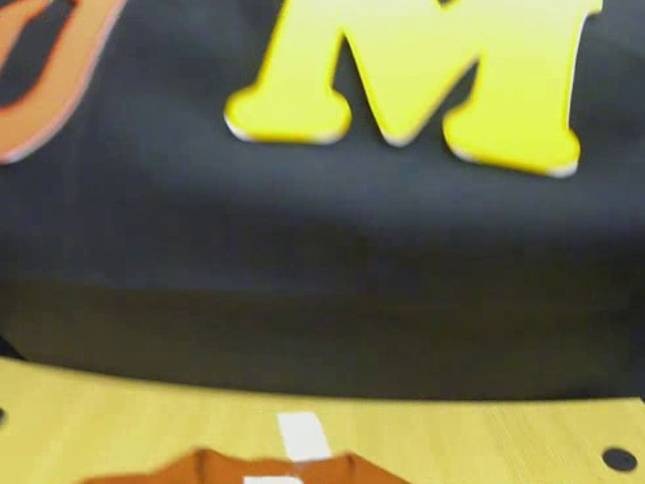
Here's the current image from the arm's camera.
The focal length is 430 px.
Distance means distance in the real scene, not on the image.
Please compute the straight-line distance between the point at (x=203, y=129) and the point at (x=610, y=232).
They're about 0.448 meters apart.

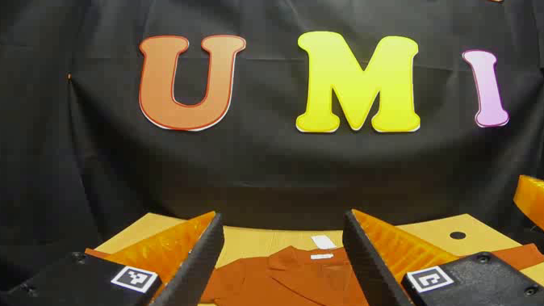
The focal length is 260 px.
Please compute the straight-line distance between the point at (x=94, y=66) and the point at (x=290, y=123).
They're about 0.663 meters apart.

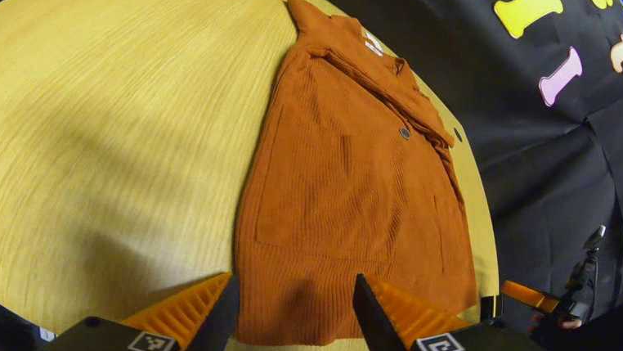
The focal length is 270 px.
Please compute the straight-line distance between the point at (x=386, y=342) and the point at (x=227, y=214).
They're about 0.125 meters apart.

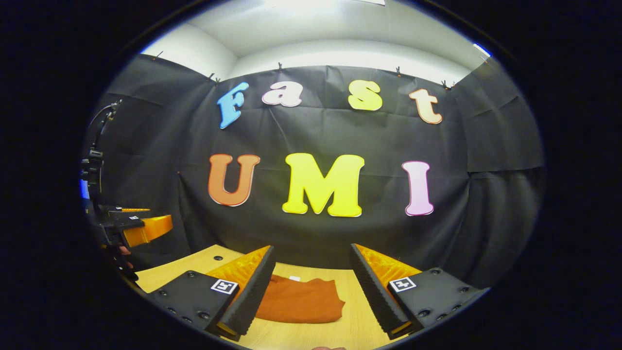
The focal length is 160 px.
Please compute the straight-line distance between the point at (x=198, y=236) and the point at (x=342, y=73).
They're about 1.378 meters apart.

